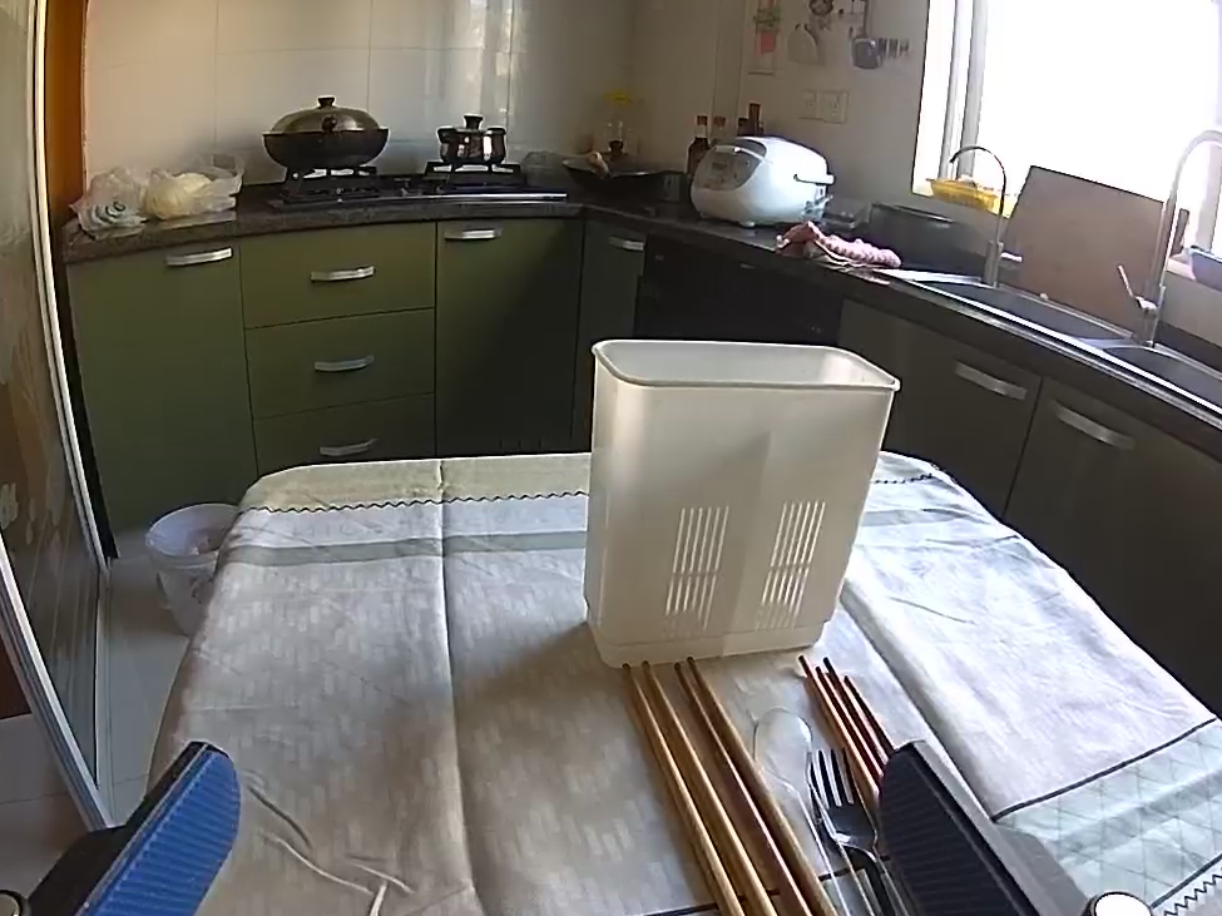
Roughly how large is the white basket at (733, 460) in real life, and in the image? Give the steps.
True span ≈ 16.3 cm
Opposite edges: (734, 652), (746, 343)
Span in the image = √((746 − 734)² + (652 − 343)²) = 309 px
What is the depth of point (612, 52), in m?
2.18
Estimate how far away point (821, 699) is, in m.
0.38
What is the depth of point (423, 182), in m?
1.85
